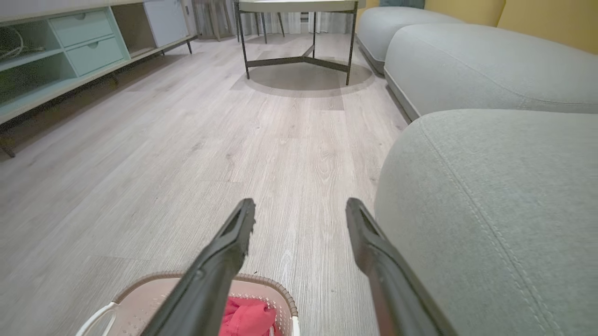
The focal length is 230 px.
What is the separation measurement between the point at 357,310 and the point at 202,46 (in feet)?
10.422

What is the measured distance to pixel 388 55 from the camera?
1.412 meters

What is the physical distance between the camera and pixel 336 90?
1.483 metres

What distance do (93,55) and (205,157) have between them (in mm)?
1160

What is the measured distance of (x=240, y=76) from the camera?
1.786 m

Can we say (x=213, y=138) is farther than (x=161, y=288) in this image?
Yes

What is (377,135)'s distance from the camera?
40.18 inches

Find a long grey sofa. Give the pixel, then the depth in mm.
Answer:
(490, 186), 252 mm

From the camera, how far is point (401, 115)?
116.2cm

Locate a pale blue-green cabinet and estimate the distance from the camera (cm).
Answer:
[89, 46], 133.0 cm

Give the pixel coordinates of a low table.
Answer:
[299,6]

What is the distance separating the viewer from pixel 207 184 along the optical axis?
31.54 inches

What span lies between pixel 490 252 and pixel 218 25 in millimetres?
3927

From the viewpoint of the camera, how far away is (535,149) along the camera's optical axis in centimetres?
28.0

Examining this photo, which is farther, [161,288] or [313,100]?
[313,100]

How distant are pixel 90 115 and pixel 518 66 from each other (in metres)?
1.941

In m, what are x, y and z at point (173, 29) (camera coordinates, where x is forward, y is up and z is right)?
(2.098, 1.271, -1.150)

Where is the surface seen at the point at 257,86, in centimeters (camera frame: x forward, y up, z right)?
(159.3, 56.1, -28.1)

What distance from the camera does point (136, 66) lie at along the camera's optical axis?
7.018ft

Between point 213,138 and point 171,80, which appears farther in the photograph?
point 171,80
